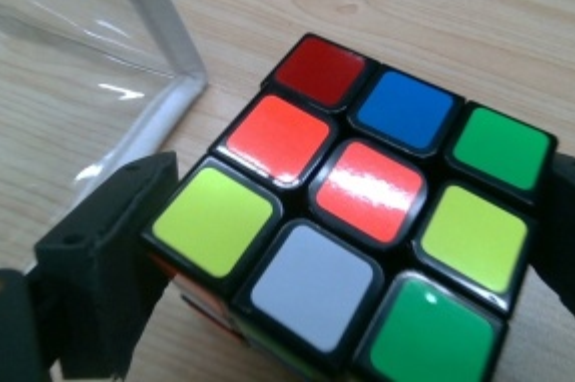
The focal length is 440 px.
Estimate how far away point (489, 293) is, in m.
0.062
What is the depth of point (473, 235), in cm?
6.7
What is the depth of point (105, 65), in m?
0.161
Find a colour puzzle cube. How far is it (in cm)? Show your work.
Position in the image: (339, 235)
Opposite edges: (203, 160), (518, 293)
Apparent size = √((518 − 203)² + (293 − 160)²) = 342 px
True size ≈ 5.3 cm
Distance from the camera = focal length × true size ÷ apparent size = 440 × 5.3 ÷ 342 = 6.8 cm
